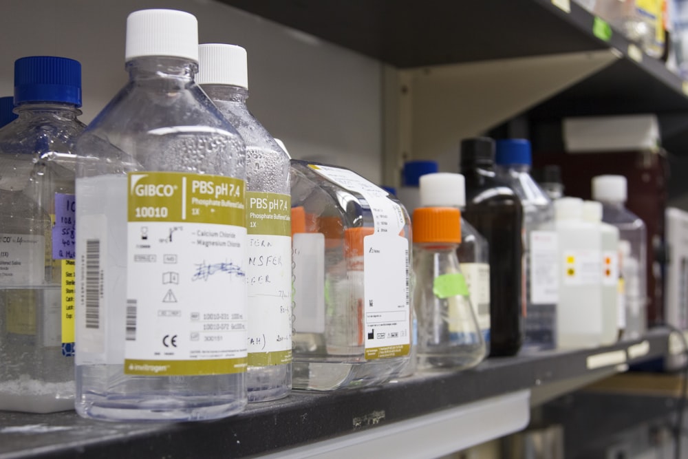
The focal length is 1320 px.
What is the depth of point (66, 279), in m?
0.844
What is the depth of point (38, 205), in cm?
85.6
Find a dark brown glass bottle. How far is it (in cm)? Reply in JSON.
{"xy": [501, 241], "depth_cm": 123.5}
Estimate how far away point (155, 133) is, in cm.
79.9
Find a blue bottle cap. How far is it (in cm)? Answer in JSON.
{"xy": [47, 80], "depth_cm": 85.9}
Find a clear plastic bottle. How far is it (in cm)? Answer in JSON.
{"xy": [161, 241], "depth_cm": 77.3}
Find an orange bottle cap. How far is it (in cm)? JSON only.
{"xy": [437, 225], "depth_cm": 107.0}
